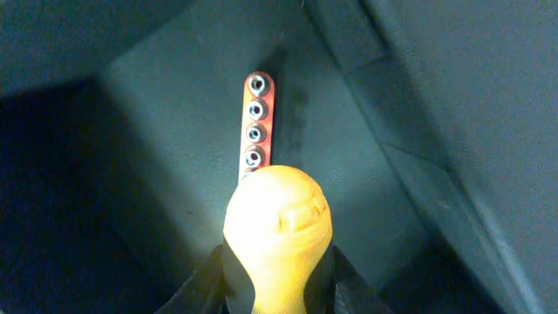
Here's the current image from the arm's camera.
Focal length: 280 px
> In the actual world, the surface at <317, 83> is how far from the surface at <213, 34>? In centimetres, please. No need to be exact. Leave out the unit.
7
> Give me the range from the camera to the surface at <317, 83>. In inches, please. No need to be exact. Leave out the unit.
6
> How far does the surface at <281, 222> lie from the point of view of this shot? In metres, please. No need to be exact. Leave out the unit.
0.07
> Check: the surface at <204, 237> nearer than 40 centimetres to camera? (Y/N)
Y
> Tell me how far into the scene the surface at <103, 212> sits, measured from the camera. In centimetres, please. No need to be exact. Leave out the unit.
19
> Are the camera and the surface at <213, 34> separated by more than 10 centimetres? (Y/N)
Y
